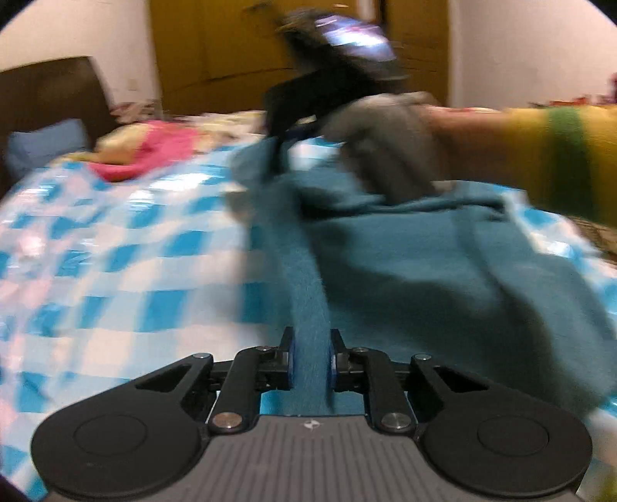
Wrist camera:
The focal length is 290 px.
**The spot at pixel [456, 204] and the spot at pixel [283, 363]: which one is nearer to the camera?**
I'd say the spot at pixel [283, 363].

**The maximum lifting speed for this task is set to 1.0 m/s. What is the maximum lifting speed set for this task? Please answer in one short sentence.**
The maximum lifting speed is 1.0 m/s.

**Is the spot at pixel [120, 136] at a shallower depth than the blue-checked sheet seen at [116, 251]?**
No.

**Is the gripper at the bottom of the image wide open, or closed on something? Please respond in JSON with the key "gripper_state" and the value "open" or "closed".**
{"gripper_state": "closed"}

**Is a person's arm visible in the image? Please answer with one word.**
Yes

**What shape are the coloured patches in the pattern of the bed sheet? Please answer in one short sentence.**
The coloured patches are roughly square.

